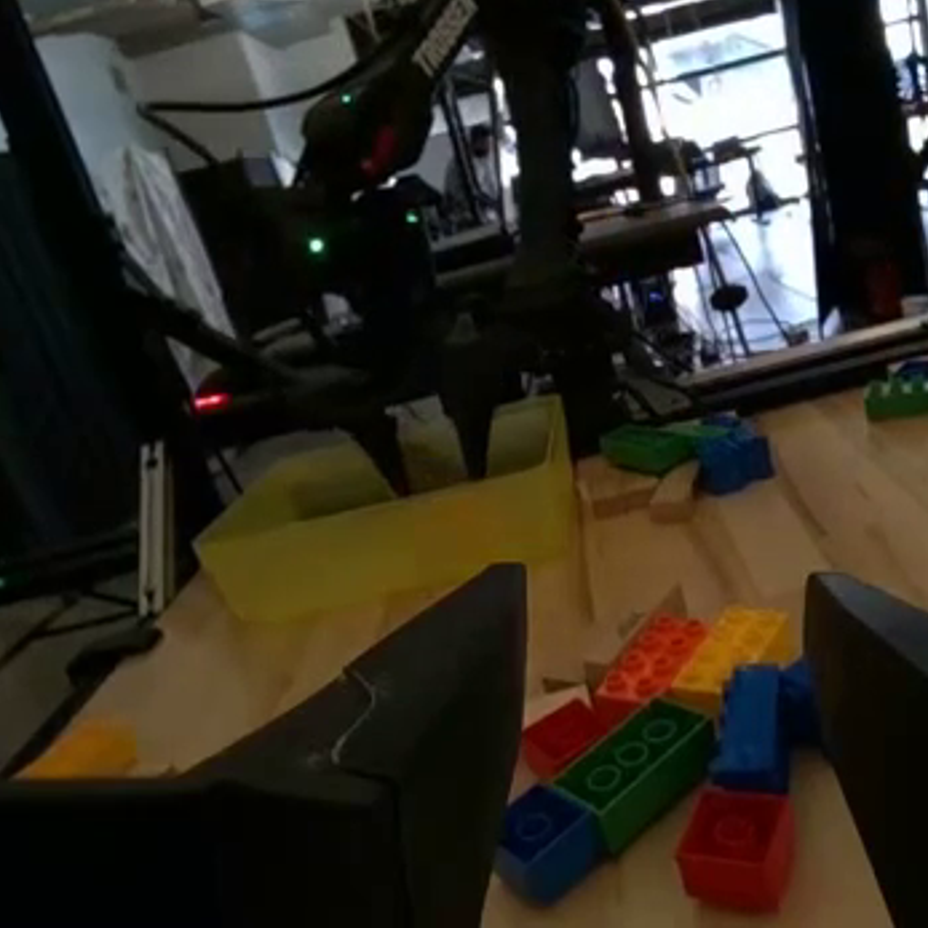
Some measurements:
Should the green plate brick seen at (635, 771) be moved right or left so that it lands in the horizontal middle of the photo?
left
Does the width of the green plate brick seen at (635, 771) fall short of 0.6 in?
no
